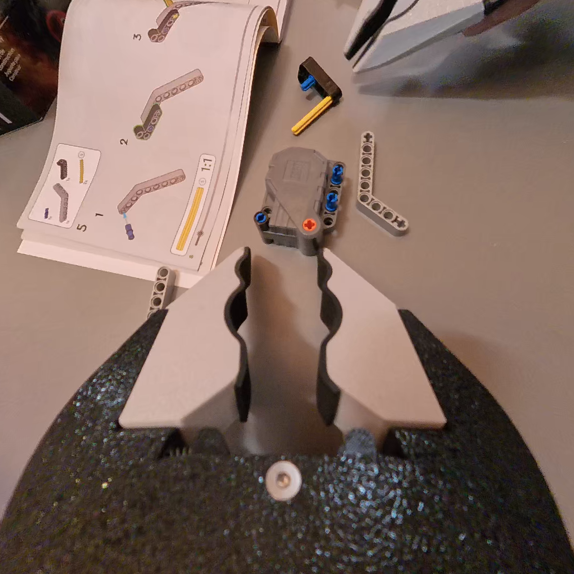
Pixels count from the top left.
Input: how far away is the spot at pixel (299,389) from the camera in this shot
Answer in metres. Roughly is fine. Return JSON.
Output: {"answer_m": 0.14}
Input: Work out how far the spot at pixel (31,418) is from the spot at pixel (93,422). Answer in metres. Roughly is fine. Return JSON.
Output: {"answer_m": 0.13}
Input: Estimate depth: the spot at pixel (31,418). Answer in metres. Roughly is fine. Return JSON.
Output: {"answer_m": 0.15}
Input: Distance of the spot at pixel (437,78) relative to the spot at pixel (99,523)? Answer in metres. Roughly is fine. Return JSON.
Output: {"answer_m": 0.25}
